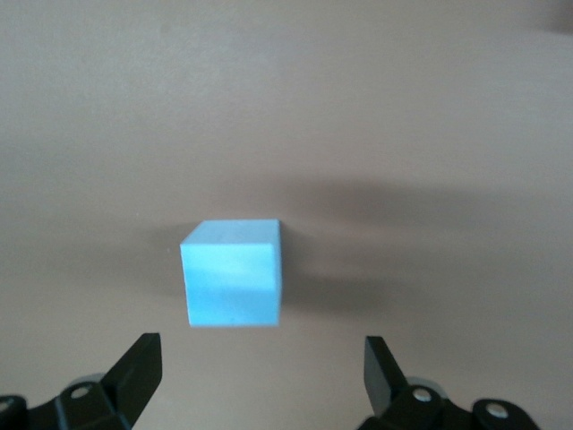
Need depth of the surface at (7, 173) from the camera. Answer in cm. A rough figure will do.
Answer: 27
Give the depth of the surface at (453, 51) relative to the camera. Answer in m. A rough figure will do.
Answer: 0.24
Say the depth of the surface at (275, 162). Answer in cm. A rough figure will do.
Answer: 26
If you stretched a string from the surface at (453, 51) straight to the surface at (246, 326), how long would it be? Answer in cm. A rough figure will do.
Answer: 27
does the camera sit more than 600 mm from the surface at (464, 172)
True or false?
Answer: False.
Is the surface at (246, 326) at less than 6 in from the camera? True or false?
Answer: False.
